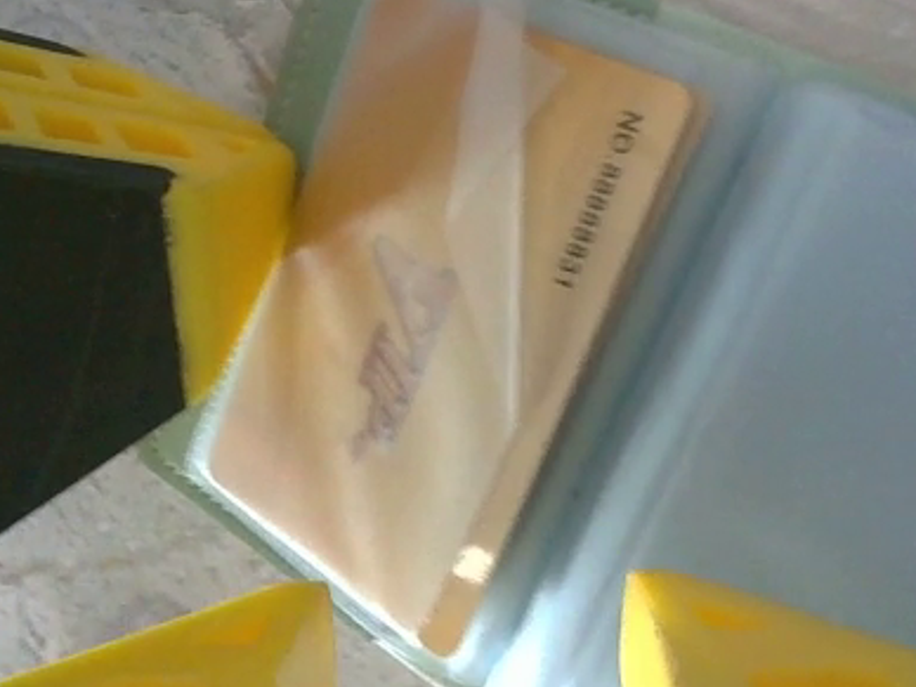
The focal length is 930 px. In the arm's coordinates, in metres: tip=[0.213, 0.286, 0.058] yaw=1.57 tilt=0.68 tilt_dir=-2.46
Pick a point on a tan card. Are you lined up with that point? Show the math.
Tan card: at (421, 343)
Where the gripper would land if lowered vertically: (594, 548)
Offset right in the picture ~ -0.025 m
Offset up in the picture ~ 0.029 m
Picture right, in the arm's axes = (cos(yaw), sin(yaw)) = (cos(1.57), sin(1.57)) = (0.001, 1.000)
Picture up, in the arm's axes = (-sin(yaw), cos(yaw)) = (-1.000, 0.001)
Move = offset right * picture right + offset up * picture up = -0.025 * (0.001, 1.000) + 0.029 * (-1.000, 0.001) = (-0.029, -0.025) m
Goal = tip + move = (0.213, 0.286) + (-0.029, -0.025) = (0.184, 0.261) m
Length of the move = sqrt((-0.029)**2 + (-0.025)**2) = 0.038 m
Lined up (within 0.02 m)? 0.038 >= 0.02, so no
